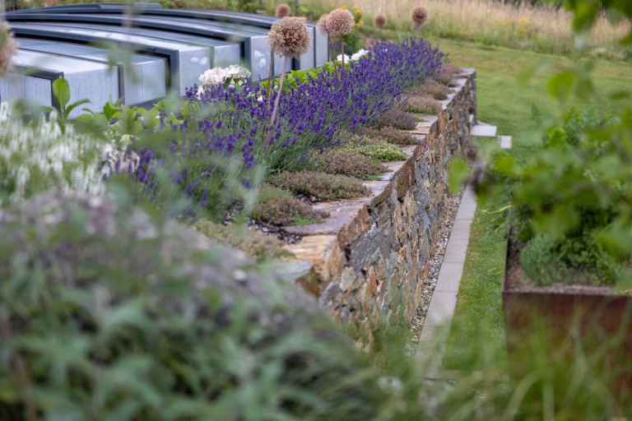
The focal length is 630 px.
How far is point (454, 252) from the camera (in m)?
5.59
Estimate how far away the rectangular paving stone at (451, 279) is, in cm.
502.0
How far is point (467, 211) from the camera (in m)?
6.77
